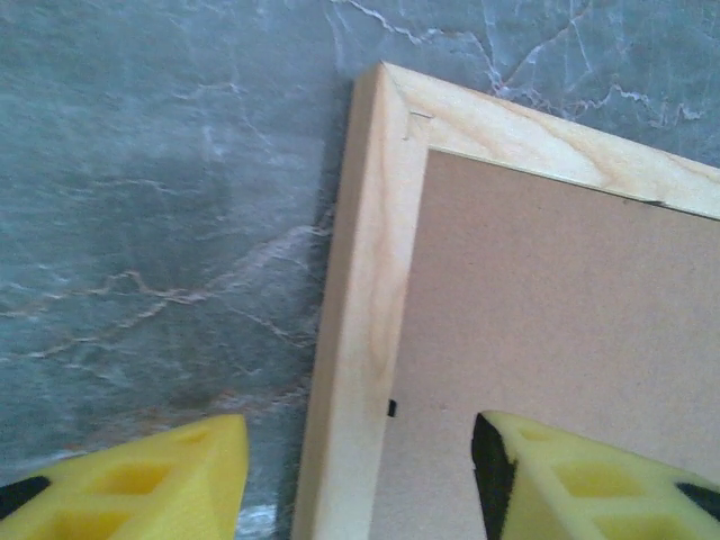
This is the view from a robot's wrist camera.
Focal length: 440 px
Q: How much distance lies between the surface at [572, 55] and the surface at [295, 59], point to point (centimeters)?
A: ~8.7 centimeters.
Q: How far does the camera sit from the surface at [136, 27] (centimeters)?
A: ~8.8 centimeters.
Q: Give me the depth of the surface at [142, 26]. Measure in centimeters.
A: ~8.9 centimeters.
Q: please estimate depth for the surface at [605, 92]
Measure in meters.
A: ~0.140 meters.
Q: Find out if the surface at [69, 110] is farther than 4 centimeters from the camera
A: Yep.
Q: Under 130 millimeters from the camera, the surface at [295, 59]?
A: Yep.
